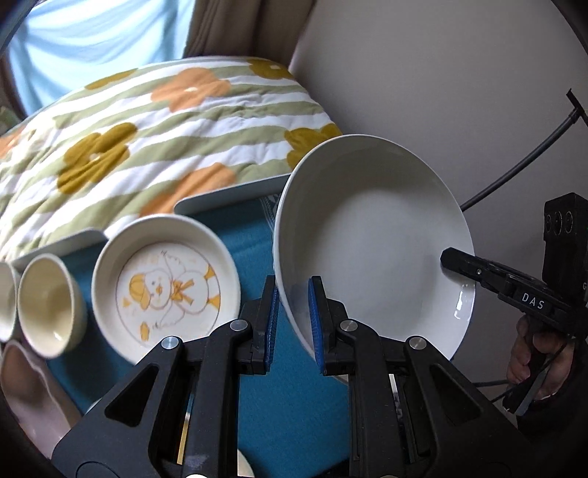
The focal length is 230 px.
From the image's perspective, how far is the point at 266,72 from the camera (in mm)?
800

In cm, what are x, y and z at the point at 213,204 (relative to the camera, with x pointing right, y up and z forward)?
(-10.3, 2.6, 27.4)

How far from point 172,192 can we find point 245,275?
333 millimetres

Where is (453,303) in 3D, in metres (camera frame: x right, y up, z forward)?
(0.136, -0.067, 0.150)

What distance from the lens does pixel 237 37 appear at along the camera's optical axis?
0.823 meters

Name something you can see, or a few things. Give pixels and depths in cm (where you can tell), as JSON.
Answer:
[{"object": "big tilted white bowl", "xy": [379, 250], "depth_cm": 16.2}, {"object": "teal cloth", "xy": [294, 423]}, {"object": "duck-print dish", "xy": [165, 291], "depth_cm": 22.1}]

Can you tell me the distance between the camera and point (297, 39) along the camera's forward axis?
2.917 feet

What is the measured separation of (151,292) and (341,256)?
21.4cm

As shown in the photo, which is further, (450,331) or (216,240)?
(216,240)

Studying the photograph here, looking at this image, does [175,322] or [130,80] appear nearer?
[175,322]

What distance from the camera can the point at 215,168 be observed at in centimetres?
54.1

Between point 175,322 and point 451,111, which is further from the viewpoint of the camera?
point 451,111

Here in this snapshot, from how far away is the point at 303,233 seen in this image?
141 mm

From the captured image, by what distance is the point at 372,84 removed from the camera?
2.240ft

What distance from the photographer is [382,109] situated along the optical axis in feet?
2.276

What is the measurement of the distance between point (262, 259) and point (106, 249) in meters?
0.197

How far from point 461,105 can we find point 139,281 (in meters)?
0.806

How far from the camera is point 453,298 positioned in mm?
153
